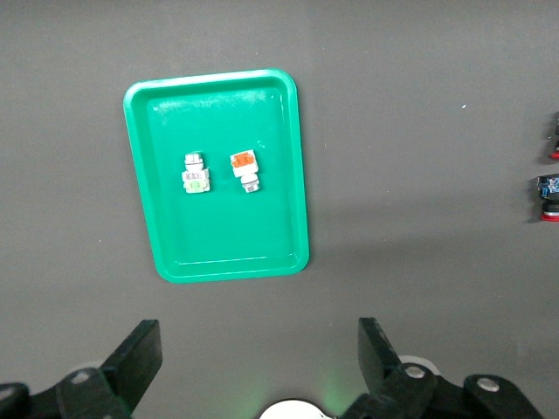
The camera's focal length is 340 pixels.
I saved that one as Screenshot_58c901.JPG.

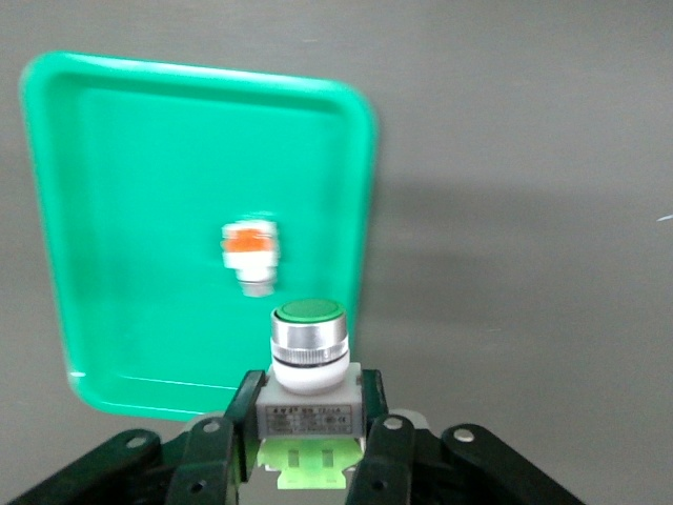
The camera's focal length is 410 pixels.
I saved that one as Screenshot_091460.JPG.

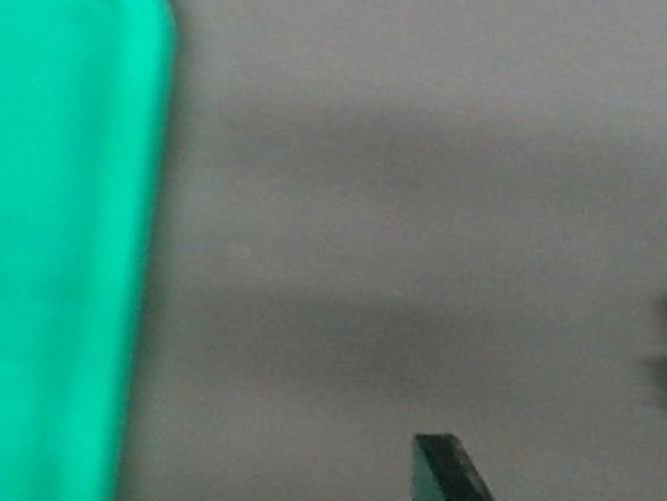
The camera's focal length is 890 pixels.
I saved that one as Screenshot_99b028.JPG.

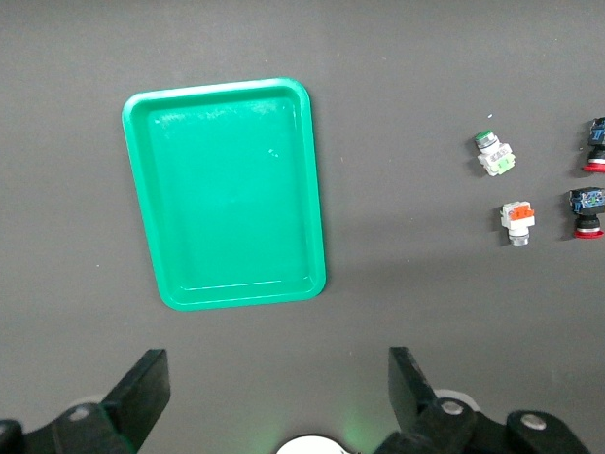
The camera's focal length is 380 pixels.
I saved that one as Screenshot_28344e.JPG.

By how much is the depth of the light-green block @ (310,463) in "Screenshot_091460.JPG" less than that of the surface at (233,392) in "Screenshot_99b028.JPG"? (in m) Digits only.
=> 0.254
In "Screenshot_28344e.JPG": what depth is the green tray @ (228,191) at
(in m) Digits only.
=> 0.576
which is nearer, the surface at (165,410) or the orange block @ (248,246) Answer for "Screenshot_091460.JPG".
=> orange block @ (248,246)
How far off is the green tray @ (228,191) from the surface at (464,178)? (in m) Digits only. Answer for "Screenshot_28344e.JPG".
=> 0.363
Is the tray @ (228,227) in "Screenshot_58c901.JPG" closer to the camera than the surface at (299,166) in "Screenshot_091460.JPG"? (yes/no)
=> no
